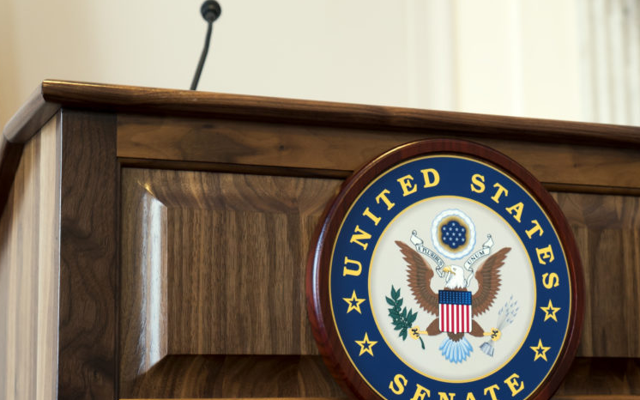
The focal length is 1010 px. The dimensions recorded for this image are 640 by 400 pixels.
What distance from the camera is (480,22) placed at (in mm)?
3414

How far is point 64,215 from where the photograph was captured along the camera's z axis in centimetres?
111

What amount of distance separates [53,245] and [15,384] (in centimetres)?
25

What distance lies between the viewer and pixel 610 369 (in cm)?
132

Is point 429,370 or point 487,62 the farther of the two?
point 487,62

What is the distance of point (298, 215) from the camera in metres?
1.20

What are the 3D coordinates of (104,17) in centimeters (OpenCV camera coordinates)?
(-63, -54, 301)

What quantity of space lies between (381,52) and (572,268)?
2.12m

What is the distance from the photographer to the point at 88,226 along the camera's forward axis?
1.12m

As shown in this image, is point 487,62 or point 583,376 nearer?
point 583,376

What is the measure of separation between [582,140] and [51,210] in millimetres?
688

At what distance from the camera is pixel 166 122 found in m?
1.16

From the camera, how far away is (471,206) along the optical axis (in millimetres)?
1253

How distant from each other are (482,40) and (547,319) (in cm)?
227

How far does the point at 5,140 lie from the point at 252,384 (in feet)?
1.45

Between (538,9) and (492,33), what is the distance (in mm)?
172

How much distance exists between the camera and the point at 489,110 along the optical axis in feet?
11.0

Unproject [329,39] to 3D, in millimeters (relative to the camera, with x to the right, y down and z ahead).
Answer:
(29, -517, 3255)

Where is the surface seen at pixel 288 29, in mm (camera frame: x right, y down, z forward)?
(-98, -538, 3207)

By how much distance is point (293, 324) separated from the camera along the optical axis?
3.85 ft

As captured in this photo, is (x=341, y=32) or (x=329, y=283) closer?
(x=329, y=283)
